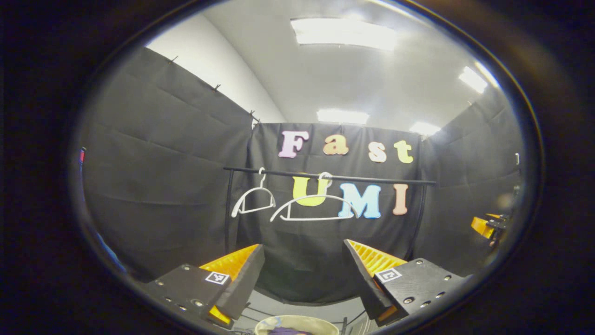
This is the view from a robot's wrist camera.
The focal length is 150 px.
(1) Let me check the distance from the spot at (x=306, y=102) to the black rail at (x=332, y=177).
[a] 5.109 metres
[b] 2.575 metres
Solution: [b] 2.575 metres
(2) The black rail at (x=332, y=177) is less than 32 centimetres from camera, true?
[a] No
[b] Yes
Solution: [a] No
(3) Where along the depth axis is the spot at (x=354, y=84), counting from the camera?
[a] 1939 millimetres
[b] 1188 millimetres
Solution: [a] 1939 millimetres
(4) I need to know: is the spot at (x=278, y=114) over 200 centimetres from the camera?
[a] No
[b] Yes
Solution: [b] Yes
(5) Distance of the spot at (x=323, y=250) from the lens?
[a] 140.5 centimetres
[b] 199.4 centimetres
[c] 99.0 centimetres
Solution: [c] 99.0 centimetres
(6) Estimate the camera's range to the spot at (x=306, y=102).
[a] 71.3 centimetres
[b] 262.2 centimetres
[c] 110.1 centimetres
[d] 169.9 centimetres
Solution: [b] 262.2 centimetres
